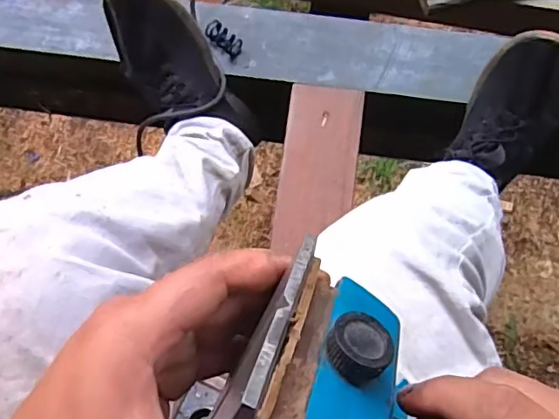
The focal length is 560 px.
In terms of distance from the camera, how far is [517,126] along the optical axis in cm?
61.7

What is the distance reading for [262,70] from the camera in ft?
2.299

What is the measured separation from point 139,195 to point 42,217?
0.374 ft

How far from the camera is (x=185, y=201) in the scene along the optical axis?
19.95 inches

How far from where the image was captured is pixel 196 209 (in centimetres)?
51.3

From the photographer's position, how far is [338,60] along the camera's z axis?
691mm

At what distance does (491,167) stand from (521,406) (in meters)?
0.513

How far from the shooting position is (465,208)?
1.338 ft

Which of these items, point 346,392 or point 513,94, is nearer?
point 346,392

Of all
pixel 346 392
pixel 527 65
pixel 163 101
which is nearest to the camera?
pixel 346 392

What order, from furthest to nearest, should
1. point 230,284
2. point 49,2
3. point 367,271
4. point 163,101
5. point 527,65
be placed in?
point 49,2, point 163,101, point 527,65, point 367,271, point 230,284

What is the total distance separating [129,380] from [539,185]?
165.2cm

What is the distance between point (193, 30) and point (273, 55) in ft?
0.356

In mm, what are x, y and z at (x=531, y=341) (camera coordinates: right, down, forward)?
(676, 354, 1461)

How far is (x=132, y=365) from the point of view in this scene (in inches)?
7.35

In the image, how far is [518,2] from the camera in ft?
2.476

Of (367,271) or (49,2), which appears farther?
(49,2)

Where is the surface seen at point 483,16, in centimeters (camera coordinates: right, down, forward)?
(27.8, -26.3, 74.7)

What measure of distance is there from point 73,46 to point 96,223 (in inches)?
16.68

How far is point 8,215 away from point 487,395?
30.4cm

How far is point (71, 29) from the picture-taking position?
2.410ft

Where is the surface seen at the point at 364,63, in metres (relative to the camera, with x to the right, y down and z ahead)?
(0.107, -0.183, 0.693)

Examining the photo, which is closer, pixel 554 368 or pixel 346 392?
pixel 346 392
